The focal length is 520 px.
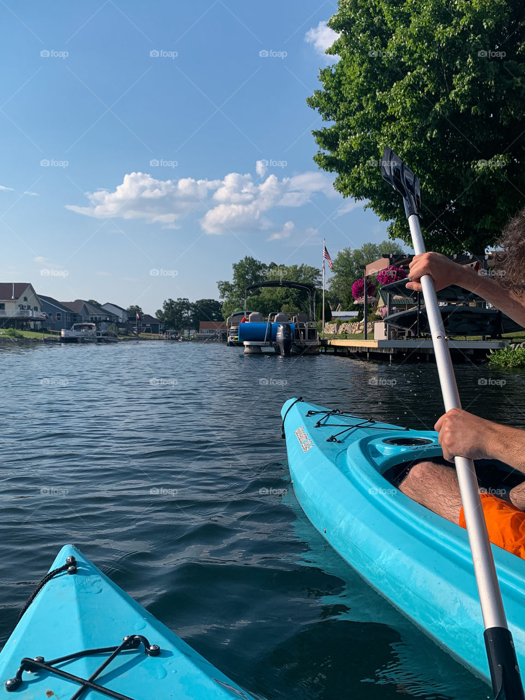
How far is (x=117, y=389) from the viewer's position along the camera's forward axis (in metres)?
12.8

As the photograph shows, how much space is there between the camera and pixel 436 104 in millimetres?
13562

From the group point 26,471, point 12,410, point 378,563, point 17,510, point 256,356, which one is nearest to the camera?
point 378,563

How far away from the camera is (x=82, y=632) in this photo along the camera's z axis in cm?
193

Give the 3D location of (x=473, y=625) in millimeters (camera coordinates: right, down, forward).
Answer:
(930, 1212, 2270)

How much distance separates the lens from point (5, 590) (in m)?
3.10

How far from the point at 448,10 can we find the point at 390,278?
7.89 m

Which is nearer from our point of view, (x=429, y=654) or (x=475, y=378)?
(x=429, y=654)

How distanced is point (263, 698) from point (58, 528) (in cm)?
243

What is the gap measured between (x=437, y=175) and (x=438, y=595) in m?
14.4

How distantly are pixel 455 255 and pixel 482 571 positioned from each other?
16.2 m

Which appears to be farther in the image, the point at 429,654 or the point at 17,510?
the point at 17,510

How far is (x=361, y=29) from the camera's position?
16.4 meters

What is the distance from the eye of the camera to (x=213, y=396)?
11523 millimetres

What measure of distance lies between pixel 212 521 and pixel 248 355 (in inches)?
914

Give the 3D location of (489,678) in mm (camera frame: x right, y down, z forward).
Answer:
(971, 1409, 2209)

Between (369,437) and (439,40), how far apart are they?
1291 cm

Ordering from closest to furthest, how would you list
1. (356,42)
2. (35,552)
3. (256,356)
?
(35,552)
(356,42)
(256,356)

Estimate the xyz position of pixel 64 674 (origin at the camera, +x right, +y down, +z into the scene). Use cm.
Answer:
(-65, 106, 169)

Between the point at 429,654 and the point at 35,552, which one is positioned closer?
the point at 429,654

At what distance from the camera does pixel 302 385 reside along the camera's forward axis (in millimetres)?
12836

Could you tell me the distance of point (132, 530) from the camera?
4.02 m

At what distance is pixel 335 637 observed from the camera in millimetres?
2682
